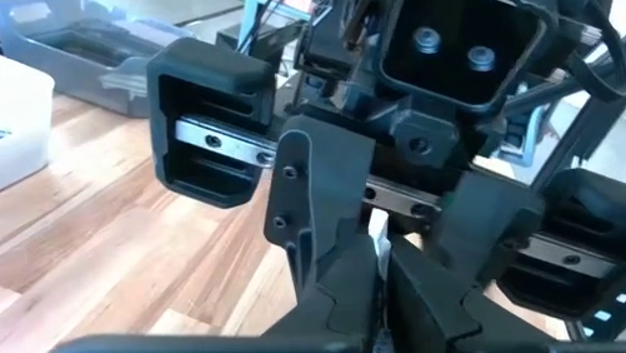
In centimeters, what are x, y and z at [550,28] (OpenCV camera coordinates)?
(6.9, -4.3, 11.2)

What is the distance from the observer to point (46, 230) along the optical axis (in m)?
0.338

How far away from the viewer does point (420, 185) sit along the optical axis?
151 millimetres

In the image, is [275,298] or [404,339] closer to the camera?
[404,339]

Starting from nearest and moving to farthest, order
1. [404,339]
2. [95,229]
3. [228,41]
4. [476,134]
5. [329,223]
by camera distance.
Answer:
[404,339] < [329,223] < [476,134] < [95,229] < [228,41]

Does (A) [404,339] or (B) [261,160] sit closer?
(A) [404,339]

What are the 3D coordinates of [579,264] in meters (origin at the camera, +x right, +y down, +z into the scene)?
(0.103, 0.034, 0.145)

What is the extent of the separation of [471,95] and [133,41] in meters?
0.607

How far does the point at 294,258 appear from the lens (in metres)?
0.154

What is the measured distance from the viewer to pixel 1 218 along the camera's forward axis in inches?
13.28

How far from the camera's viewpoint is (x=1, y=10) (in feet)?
1.624

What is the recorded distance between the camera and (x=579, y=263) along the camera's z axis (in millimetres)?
145

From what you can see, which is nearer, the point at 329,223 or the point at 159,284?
the point at 329,223

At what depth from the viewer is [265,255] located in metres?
0.375

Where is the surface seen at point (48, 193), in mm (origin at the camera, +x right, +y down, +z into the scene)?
(-230, 15, 373)

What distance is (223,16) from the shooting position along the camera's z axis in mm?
3947

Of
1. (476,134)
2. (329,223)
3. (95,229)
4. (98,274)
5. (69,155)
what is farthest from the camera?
(69,155)

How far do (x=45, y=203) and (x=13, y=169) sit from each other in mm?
38

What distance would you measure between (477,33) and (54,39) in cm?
62.7

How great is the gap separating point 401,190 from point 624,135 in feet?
16.018

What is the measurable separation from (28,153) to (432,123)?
367 millimetres

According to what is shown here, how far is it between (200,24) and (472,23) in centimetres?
384.2

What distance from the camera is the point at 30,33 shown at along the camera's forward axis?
543 millimetres
